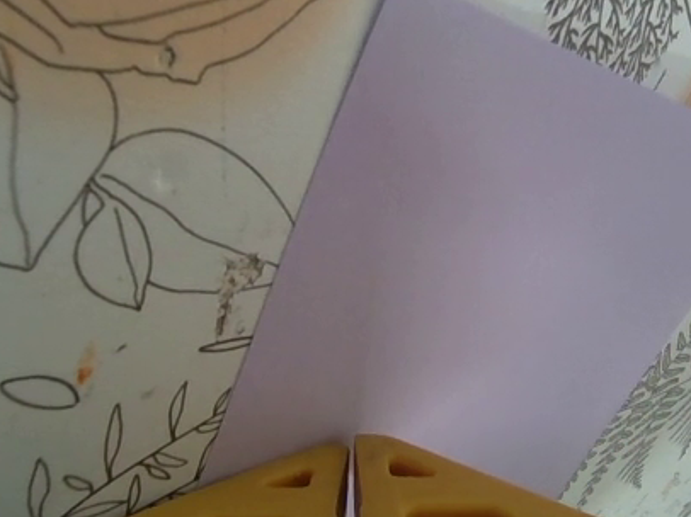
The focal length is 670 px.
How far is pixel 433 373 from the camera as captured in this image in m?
0.10

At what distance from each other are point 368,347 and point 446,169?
0.02m

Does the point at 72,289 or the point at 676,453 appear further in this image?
the point at 676,453

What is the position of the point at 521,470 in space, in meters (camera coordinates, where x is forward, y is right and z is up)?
(0.141, 0.036, -0.044)

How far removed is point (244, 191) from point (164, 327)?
0.049ft

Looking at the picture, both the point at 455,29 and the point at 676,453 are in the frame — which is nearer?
the point at 455,29

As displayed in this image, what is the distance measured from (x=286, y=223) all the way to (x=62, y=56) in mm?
27

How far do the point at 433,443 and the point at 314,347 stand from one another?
0.133ft

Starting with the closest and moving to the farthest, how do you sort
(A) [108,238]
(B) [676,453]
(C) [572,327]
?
(A) [108,238]
(C) [572,327]
(B) [676,453]

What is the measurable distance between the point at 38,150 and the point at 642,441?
194 mm

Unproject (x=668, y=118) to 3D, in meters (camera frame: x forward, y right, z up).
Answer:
(0.101, 0.049, 0.021)

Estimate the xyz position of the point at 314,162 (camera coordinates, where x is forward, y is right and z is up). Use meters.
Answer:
(0.064, -0.003, 0.009)

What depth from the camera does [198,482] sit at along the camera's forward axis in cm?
7.8

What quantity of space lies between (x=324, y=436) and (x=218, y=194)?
4.2 cm

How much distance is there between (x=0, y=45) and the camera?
42 millimetres

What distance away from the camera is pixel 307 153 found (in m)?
0.06

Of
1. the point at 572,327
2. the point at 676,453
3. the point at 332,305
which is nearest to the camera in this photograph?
the point at 332,305

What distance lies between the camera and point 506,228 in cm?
8.8

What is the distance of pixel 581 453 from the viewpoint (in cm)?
16.1

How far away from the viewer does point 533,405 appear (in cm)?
12.5

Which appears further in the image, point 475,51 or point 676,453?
point 676,453

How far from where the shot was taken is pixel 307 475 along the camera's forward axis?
8.2cm

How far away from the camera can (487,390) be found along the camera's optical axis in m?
0.11
